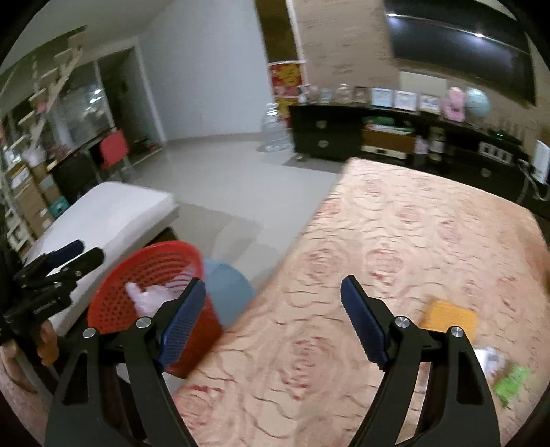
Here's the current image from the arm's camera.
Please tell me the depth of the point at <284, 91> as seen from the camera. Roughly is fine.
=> 162 centimetres.
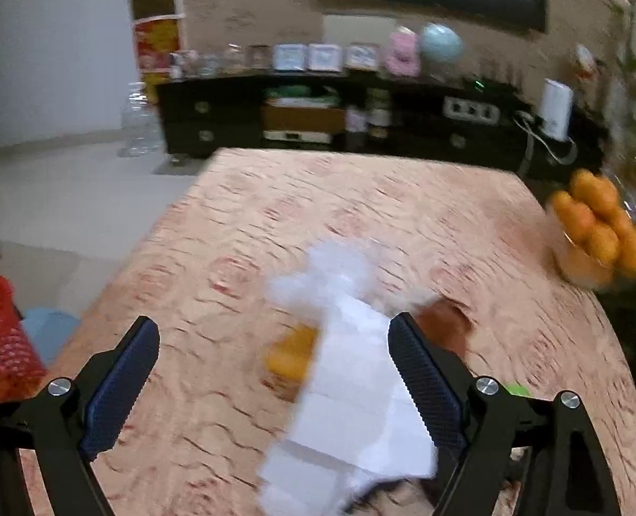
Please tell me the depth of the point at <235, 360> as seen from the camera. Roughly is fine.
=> 28 centimetres.
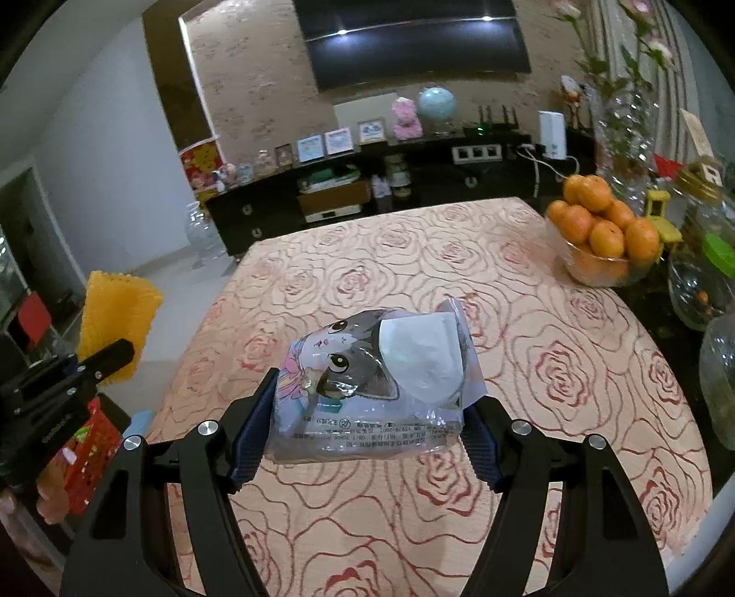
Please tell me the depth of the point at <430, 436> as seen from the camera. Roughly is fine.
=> 8 centimetres.
